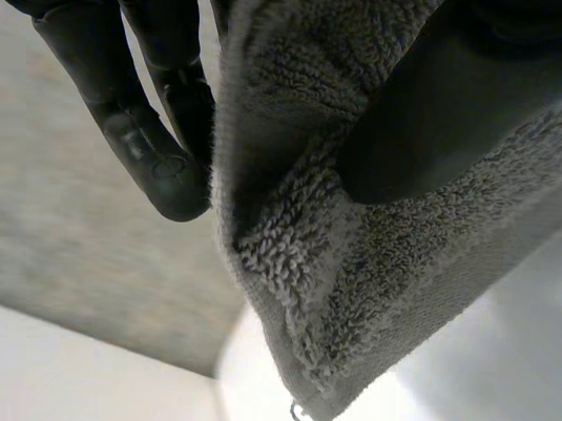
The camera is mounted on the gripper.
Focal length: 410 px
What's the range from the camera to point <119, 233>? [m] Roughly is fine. 0.61 metres, roughly.
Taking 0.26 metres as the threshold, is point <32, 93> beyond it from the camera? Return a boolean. true
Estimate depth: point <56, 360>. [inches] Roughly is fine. It's roughly 21 inches from the lens.
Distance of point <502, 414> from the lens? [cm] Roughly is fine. It's 24 centimetres away.
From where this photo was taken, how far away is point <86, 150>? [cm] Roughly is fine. 58 centimetres.
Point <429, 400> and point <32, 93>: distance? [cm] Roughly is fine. Around 58 centimetres, point to point.
